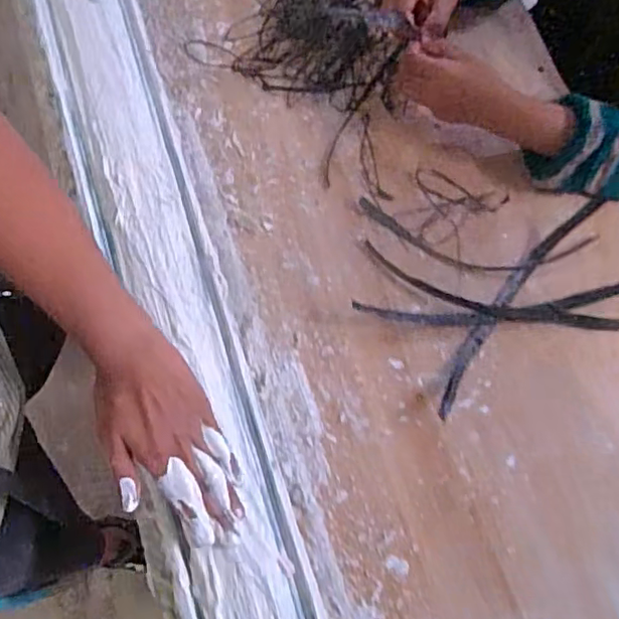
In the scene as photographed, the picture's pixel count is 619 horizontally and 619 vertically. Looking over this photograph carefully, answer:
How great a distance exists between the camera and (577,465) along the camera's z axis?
0.604 metres

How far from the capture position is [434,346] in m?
0.632

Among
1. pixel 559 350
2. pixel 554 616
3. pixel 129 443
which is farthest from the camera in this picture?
pixel 559 350

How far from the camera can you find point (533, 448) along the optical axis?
0.609 meters

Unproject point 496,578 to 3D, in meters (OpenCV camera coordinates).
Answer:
(0.176, 0.254, 0.573)

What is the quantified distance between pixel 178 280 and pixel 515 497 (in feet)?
1.277

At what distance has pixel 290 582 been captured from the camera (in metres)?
0.515

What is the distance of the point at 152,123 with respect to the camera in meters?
0.628

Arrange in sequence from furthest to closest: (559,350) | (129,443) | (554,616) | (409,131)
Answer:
1. (409,131)
2. (559,350)
3. (554,616)
4. (129,443)

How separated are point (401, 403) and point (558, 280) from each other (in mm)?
216

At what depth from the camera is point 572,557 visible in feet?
1.885

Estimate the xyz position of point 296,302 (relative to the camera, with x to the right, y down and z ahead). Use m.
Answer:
(-0.014, -0.007, 0.639)

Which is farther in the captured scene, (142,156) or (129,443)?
(142,156)

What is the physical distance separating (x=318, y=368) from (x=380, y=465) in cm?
11.4

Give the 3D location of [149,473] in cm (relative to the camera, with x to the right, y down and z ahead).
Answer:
(-13.3, 13.7, 49.4)

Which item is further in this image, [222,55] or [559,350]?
[222,55]

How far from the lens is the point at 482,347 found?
2.079ft

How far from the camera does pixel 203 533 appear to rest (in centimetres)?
49.4

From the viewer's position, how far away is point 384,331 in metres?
0.635

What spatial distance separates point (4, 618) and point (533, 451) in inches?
46.89

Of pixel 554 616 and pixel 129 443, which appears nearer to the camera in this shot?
pixel 129 443

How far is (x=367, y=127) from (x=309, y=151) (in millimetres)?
74

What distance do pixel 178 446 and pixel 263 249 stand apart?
24.3 cm
